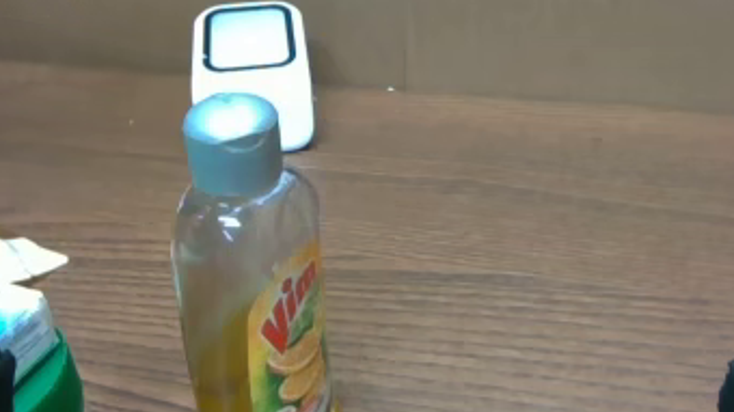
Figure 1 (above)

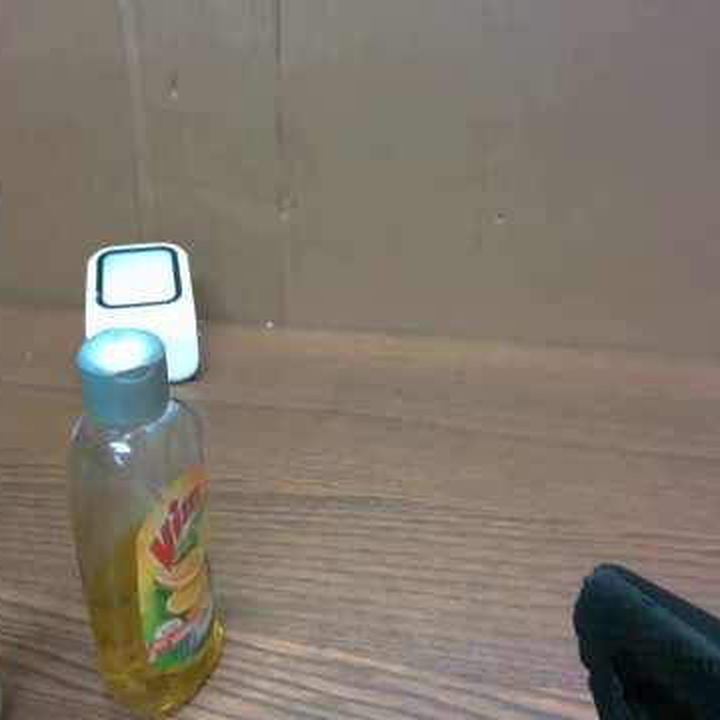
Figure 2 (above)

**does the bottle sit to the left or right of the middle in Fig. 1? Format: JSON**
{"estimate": "left"}

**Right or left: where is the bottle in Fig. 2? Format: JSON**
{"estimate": "left"}

